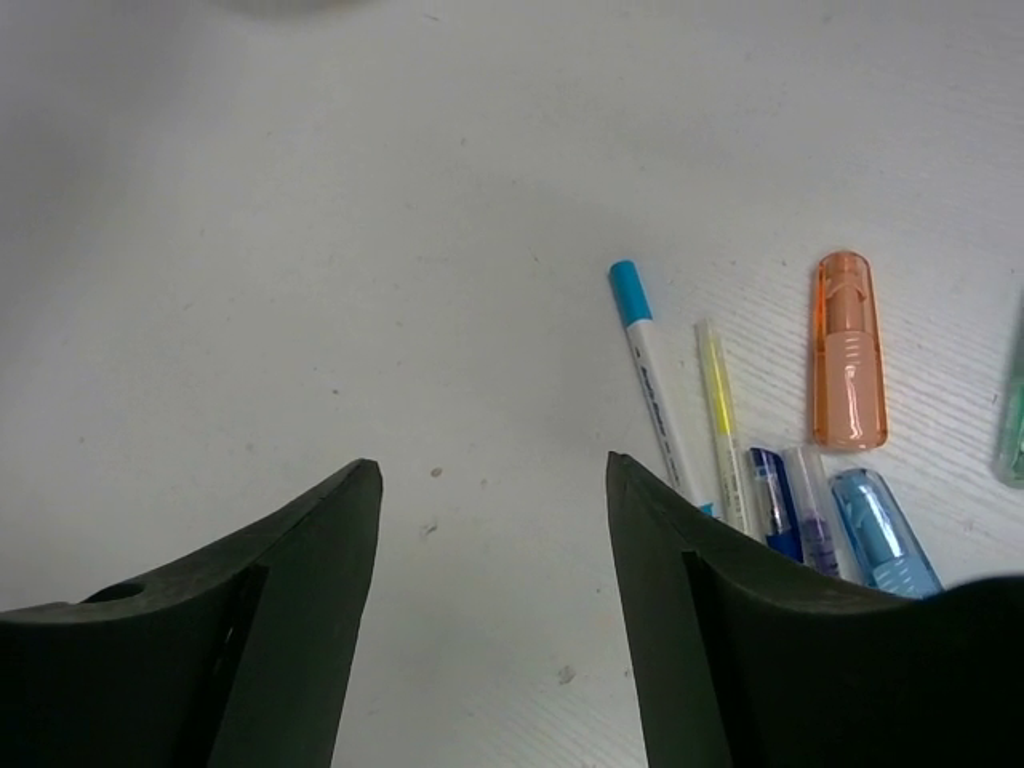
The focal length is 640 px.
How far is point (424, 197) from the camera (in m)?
0.333
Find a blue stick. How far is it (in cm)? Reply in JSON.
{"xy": [884, 536], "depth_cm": 24.5}
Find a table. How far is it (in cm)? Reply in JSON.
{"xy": [320, 240], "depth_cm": 34.4}
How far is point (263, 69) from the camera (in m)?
0.375
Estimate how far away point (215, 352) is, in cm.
34.9
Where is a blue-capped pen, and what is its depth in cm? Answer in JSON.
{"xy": [648, 360], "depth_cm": 28.3}
